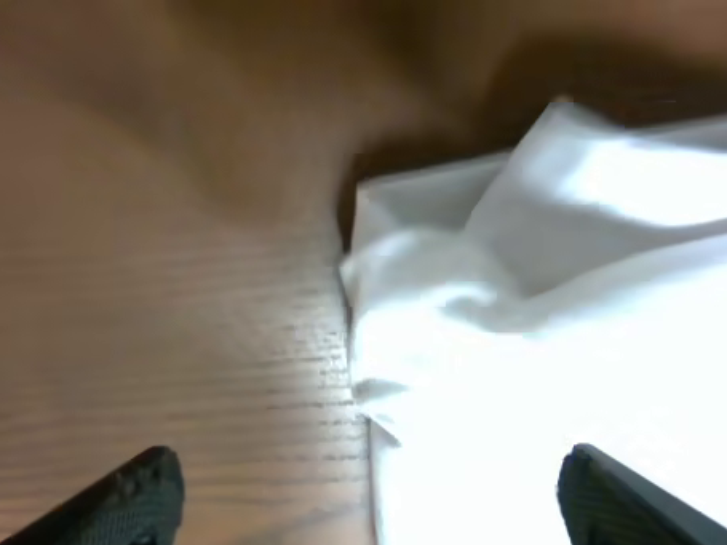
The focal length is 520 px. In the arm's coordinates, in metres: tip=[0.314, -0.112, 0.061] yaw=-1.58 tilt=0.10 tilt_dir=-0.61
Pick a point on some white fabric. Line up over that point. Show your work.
White fabric: pixel (612, 285)
Where the gripper would land: (356, 317)
Gap right in the image ≈ 0.079 m
Gap up in the image ≈ 0.010 m
Image right, in the arm's axes = (cos(yaw), sin(yaw)) = (cos(-1.58), sin(-1.58)) = (-0.009, -1.000)
Image up, in the arm's axes = (-sin(yaw), cos(yaw)) = (1.000, -0.009)
Move = gap right · image right + gap up · image up = 0.079 · (-0.009, -1.000) + 0.010 · (1.000, -0.009) = (0.009, -0.079) m
New position = tip + move = (0.314, -0.112) + (0.009, -0.079) = (0.323, -0.191) m
Length of the move = √(0.009² + (-0.079)²) = 0.080 m
Lined up before moving (within 0.02 m)? 0.080 ≥ 0.02, so no
